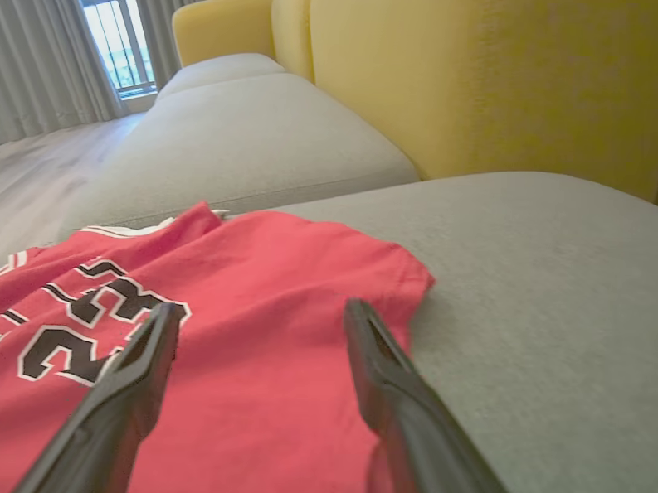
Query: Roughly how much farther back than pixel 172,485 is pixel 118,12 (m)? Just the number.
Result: 2.986
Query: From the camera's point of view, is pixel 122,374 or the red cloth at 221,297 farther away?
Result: red cloth at 221,297
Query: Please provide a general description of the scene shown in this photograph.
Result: A red garment with black and white markings lies on the grey seat of a sofa that has a yellow backrest. Two dark gripper fingers extend into the view from the bottom edge. In the background, there are grey curtains beside a window and a light-coloured floor.
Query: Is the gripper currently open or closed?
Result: The gripper is open.
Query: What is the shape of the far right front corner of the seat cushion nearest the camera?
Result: Rounded
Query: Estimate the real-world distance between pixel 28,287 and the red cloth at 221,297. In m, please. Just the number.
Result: 0.166
